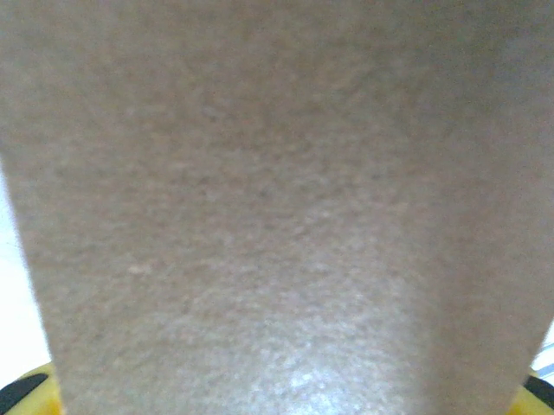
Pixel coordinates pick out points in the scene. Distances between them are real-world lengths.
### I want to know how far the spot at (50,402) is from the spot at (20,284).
20.3 cm

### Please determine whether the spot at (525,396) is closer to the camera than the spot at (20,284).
Yes

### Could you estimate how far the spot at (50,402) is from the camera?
5.5 cm

